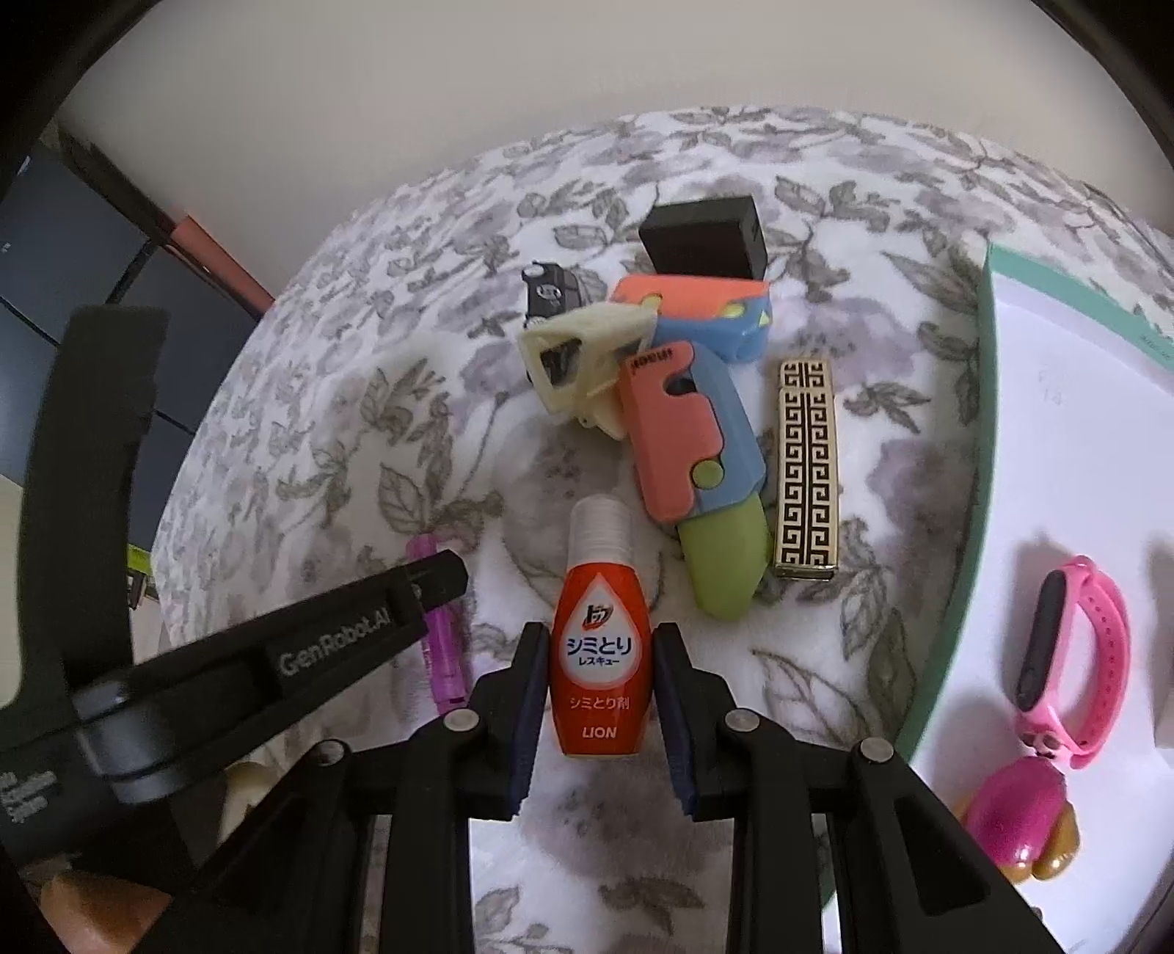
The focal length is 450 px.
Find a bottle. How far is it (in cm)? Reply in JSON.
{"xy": [601, 650], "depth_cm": 10.9}
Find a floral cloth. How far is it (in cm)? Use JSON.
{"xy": [376, 412], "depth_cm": 26.1}
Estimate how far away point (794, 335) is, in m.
0.168
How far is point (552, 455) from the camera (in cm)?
19.3
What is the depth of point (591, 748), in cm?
10.4
